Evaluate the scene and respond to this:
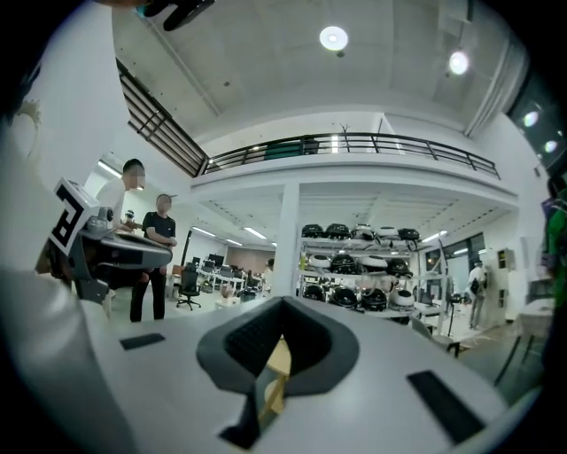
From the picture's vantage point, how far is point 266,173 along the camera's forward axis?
2075mm

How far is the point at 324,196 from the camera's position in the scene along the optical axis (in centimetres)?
252.8

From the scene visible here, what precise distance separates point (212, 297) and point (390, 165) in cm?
592.9

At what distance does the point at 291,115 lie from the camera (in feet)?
9.42

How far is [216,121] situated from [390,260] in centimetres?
584.4

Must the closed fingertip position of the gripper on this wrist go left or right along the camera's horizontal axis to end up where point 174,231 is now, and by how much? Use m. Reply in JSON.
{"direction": "left", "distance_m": 1.698}

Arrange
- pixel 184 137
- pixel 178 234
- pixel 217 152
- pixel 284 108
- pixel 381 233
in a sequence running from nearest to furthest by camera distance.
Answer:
pixel 381 233, pixel 184 137, pixel 284 108, pixel 178 234, pixel 217 152

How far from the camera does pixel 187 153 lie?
2563 millimetres

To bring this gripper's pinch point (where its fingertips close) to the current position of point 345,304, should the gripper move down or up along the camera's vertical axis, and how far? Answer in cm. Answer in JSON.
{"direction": "down", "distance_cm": 81.8}

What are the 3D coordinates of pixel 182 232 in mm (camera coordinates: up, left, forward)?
(-117, 3113, 3492)

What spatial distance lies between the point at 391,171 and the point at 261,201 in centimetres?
251.7

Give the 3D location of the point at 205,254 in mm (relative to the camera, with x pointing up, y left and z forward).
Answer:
(-1269, 3823, 5923)

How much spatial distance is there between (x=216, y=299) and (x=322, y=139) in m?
5.61

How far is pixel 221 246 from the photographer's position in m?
6.46

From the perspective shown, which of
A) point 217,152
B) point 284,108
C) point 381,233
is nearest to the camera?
point 381,233

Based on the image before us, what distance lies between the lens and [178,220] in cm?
336.0

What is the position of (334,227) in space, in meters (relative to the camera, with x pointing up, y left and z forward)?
(0.018, -0.614, 1.580)

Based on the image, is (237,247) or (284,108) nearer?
(284,108)

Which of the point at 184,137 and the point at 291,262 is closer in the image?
the point at 291,262

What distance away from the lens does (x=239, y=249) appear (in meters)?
6.16

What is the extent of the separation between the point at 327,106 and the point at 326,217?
2.82m

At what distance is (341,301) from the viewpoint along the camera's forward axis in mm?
1389

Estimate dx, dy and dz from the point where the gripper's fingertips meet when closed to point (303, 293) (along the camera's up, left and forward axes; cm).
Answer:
(-80.6, -25.9, 155.0)

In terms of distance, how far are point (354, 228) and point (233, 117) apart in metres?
4.56

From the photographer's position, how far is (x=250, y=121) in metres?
3.16

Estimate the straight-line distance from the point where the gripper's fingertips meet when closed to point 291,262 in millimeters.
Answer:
1455

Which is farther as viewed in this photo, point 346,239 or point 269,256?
point 269,256
